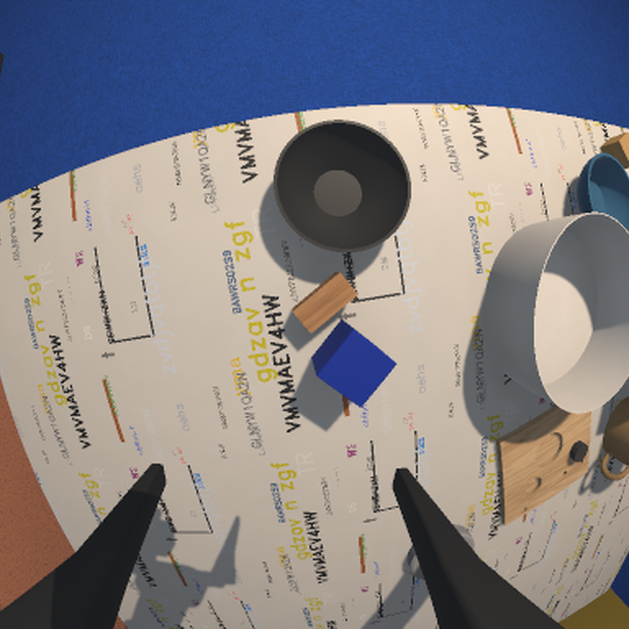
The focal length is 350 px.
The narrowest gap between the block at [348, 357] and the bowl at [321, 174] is 58 millimeters.
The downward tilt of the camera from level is 82 deg.
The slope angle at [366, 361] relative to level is 0 deg.
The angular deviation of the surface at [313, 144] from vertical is 40 deg.
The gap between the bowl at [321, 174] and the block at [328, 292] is 18 millimeters.
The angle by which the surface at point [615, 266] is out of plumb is 1 deg.
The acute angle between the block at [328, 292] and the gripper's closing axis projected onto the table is 41 deg.
